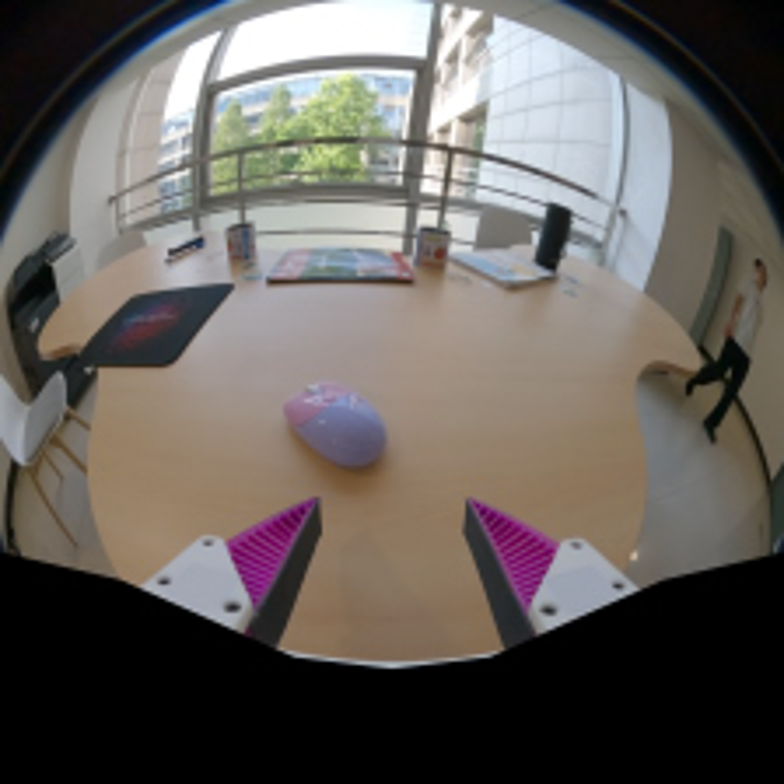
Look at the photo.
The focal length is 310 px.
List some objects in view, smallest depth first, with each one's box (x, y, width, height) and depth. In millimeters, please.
1. purple computer mouse: [284, 382, 101, 87]; 236 mm
2. black mouse pad: [80, 284, 154, 84]; 372 mm
3. colorful board: [266, 248, 147, 36]; 563 mm
4. white book: [448, 248, 108, 39]; 662 mm
5. black cylindrical speaker: [536, 203, 34, 67]; 699 mm
6. white chair: [472, 206, 60, 42]; 1351 mm

